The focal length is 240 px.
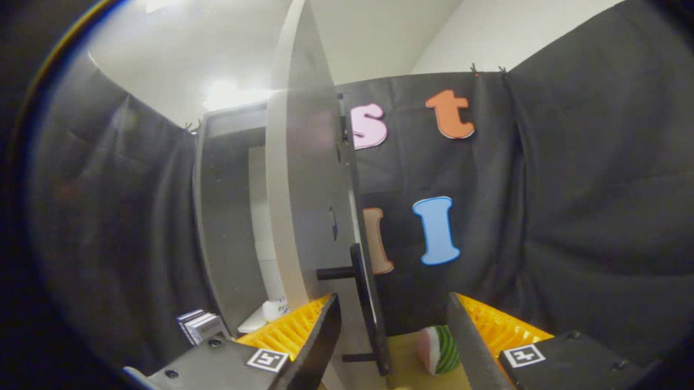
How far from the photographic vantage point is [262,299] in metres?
0.69

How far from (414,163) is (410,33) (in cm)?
144.9

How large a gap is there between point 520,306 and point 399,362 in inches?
22.86

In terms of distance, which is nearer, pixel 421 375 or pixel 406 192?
pixel 421 375

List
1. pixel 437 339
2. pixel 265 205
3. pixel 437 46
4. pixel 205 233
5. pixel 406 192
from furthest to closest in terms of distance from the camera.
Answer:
pixel 437 46 → pixel 406 192 → pixel 265 205 → pixel 437 339 → pixel 205 233

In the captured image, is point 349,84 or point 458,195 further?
point 349,84

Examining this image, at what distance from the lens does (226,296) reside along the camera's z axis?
0.48 meters

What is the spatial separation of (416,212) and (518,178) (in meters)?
0.45

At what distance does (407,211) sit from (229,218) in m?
0.66

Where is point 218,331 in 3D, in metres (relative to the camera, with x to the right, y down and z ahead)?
(-0.523, 0.564, 0.661)

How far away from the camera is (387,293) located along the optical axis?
92.9cm

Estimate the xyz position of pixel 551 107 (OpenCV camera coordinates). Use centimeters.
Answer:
(71.1, -38.3, 57.7)

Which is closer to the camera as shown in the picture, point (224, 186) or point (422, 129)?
point (224, 186)

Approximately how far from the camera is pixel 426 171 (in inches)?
36.07

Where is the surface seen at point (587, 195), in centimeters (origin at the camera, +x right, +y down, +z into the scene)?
(72.7, -0.6, 46.1)

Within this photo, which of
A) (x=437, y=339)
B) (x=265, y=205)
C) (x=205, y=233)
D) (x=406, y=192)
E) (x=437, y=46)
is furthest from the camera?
(x=437, y=46)

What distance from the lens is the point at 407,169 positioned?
943 mm

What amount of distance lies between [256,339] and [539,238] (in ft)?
3.12

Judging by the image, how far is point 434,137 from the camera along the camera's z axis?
0.92 m

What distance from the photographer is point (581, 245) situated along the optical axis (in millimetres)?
470

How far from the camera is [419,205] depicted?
0.91m

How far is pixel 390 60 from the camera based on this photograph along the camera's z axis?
1.83 metres

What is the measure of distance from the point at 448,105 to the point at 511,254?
2.553 feet
